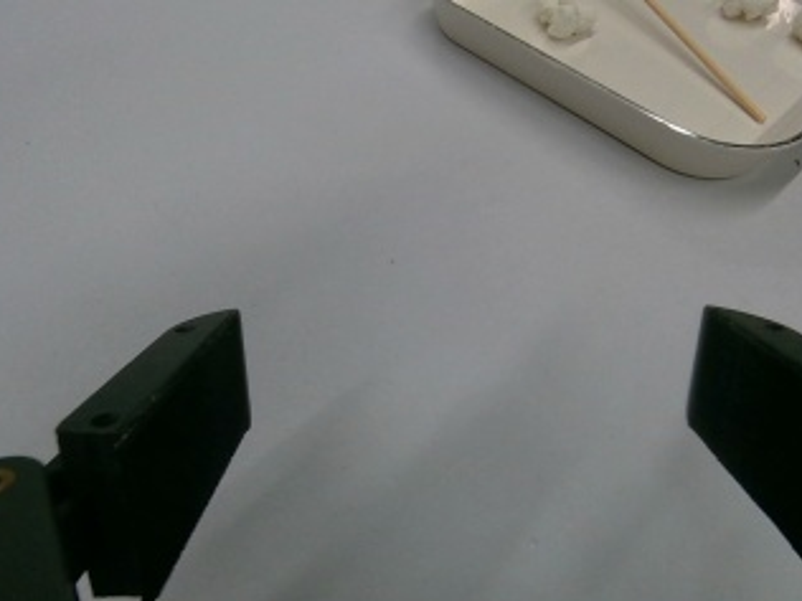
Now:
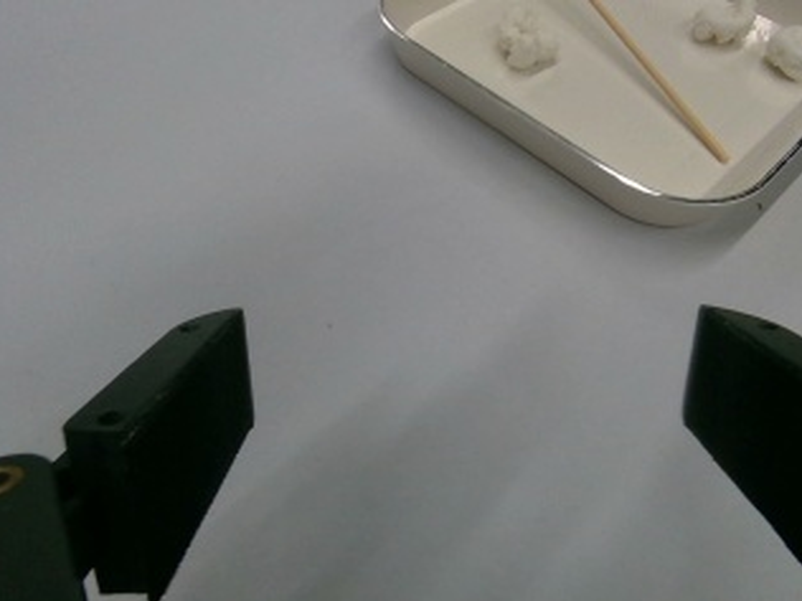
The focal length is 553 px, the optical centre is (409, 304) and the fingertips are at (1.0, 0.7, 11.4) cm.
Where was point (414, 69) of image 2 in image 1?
[458, 38]
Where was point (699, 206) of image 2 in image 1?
[744, 152]
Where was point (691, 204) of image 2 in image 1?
[736, 148]
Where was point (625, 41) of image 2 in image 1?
[661, 14]
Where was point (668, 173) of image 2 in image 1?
[711, 127]
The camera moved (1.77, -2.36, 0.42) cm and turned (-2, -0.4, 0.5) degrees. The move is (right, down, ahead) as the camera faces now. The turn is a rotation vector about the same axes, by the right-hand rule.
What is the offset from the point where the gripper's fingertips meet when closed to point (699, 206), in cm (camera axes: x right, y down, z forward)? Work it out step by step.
Match in image 1: (744, 152)
Lens distortion: small
With the camera's turn undone = (744, 152) rotated by (2, 0.4, -0.5) degrees = (751, 127)
Disparity in y = 127 - 206 = -79 px
Pixels from centre = 127 - 304 = -177 px
Depth = (focal length * move down - pixels from centre * move ahead) / disparity = (553 * (-2.36) - (-177) * 0.42) / (-79) = (-1305.08 - (-74.34)) / (-79) = -1230.74 / (-79) = 15.6 cm
Right of the camera = (x - centre x) * depth / focal length = (699 - 409) * 15.6 / 553 = 8.2 cm
Down from the camera = (y - centre y) * depth / focal length = (206 - 304) * 15.6 / 553 = -2.8 cm
From the fingertips = (right, down, depth) - fingertips = (8.2, -2.8, 15.6) - (1.0, 0.7, 11.4) = (7.2, -3.5, 4.2) cm
Between the fingers? no
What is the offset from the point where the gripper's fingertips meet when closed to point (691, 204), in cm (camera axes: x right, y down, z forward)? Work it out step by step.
Match in image 1: (736, 148)
Lens distortion: small
With the camera's turn undone = (736, 148) rotated by (2, 0.4, -0.5) degrees = (743, 123)
Disparity in y = 123 - 204 = -81 px
Pixels from centre = 123 - 304 = -181 px
Depth = (focal length * move down - pixels from centre * move ahead) / disparity = (553 * (-2.36) - (-181) * 0.42) / (-81) = (-1305.08 - (-76.02)) / (-81) = -1229.06 / (-81) = 15.2 cm
Right of the camera = (x - centre x) * depth / focal length = (691 - 409) * 15.2 / 553 = 7.8 cm
Down from the camera = (y - centre y) * depth / focal length = (204 - 304) * 15.2 / 553 = -2.7 cm
From the fingertips = (right, down, depth) - fingertips = (7.8, -2.7, 15.2) - (1.0, 0.7, 11.4) = (6.8, -3.4, 3.8) cm
Between the fingers? no
